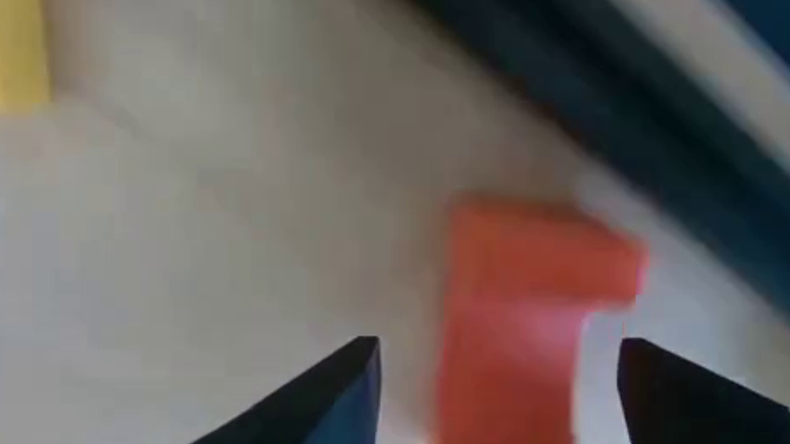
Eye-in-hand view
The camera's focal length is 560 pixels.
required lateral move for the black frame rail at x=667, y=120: right
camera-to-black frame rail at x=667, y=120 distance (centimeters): 9.6
